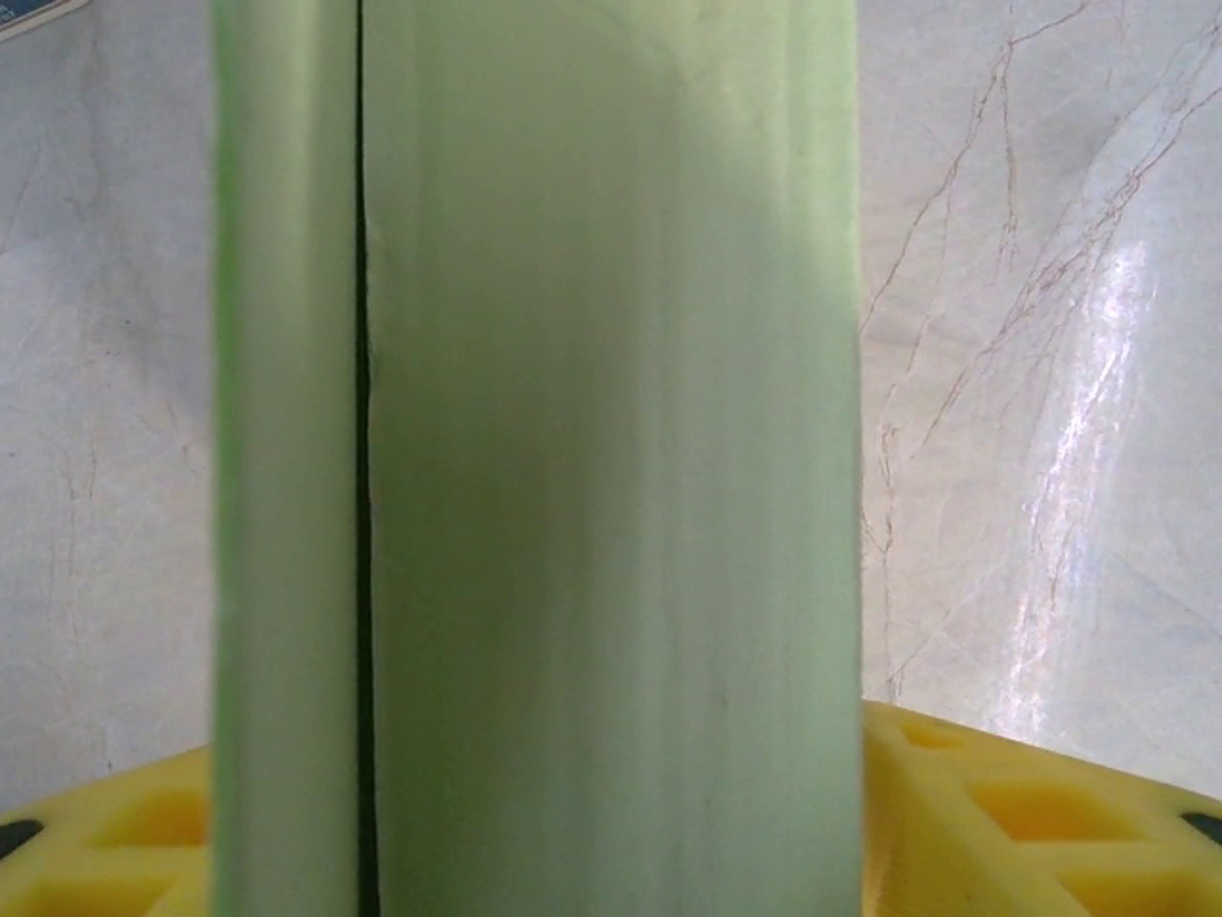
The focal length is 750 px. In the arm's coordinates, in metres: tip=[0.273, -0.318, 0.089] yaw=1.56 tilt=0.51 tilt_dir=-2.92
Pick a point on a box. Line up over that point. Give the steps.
Box: at (573, 457)
Spot straight below the gripper: (606, 744)
Error right in the picture ~ 0.002 m
Error up in the picture ~ 0.034 m
Picture right, in the arm's axes = (cos(yaw), sin(yaw)) = (cos(1.56), sin(1.56)) = (0.011, 1.000)
Picture up, in the arm's axes = (-sin(yaw), cos(yaw)) = (-1.000, 0.011)
Move = error right * picture right + error up * picture up = 0.002 * (0.011, 1.000) + 0.034 * (-1.000, 0.011) = (-0.034, 0.002) m
Goal = tip + move = (0.273, -0.318) + (-0.034, 0.002) = (0.239, -0.316) m
Distance to move = sqrt((-0.034)**2 + 0.002**2) = 0.034 m
Lined up before moving (within 0.02 m)? 0.034 >= 0.02, so no
